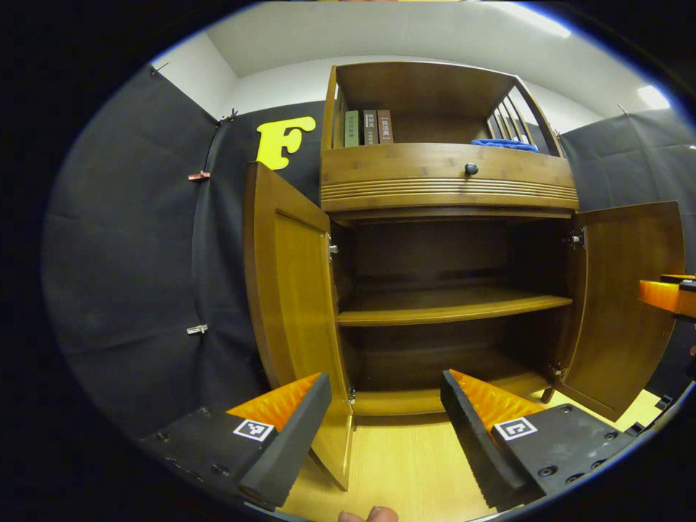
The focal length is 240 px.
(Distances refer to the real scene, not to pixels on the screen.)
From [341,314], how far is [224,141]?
1.115m

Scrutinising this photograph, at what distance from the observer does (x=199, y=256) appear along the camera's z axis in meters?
0.858

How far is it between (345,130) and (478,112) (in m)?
0.570

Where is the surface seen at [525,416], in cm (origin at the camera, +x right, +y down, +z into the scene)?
(7.1, 7.6, 5.4)

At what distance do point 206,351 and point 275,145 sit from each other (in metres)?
1.086

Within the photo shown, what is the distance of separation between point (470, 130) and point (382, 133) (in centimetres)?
43.7

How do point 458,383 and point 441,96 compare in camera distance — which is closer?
point 458,383

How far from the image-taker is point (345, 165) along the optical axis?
1.393ft

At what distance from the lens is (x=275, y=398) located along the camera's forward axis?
106 millimetres

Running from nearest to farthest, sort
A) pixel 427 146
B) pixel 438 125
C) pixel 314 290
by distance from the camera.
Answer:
pixel 314 290, pixel 427 146, pixel 438 125

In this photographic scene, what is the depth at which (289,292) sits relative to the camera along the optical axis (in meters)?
0.218

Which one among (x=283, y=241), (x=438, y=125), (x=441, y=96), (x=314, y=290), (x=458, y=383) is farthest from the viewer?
(x=438, y=125)

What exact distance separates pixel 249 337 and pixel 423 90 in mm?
1316

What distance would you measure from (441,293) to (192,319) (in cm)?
96.3

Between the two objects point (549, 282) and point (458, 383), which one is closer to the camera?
point (458, 383)

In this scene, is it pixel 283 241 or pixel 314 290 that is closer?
pixel 283 241

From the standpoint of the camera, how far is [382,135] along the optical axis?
0.635 metres

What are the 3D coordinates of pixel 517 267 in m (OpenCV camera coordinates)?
(0.561, 0.025, 0.625)

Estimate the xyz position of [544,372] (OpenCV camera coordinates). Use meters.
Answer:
(0.534, 0.362, 0.399)

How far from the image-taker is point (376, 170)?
1.355ft

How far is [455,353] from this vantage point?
722 mm

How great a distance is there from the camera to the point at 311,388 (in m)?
0.123

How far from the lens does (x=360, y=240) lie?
80.7 cm
